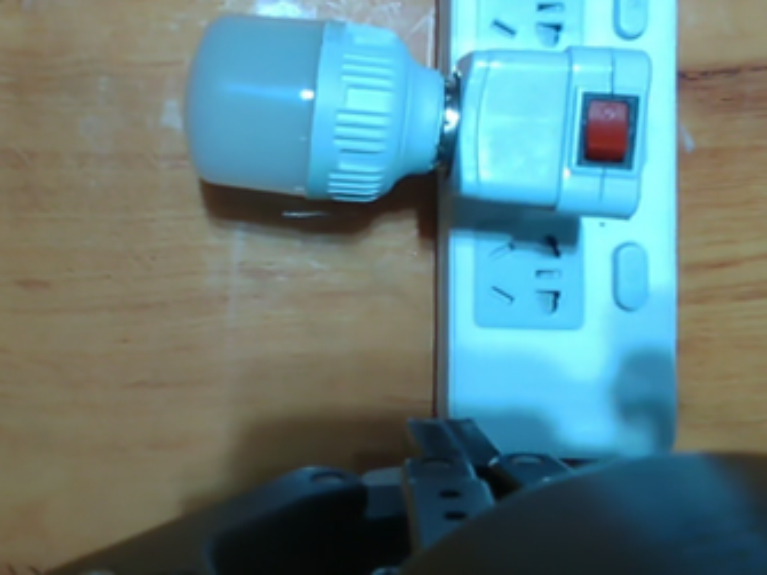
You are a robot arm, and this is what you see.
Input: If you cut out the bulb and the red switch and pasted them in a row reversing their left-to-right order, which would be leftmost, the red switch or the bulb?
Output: The red switch
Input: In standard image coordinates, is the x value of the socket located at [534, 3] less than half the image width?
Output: No
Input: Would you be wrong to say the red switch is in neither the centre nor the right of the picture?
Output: Yes
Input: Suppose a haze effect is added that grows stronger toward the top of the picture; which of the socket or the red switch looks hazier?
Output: The socket
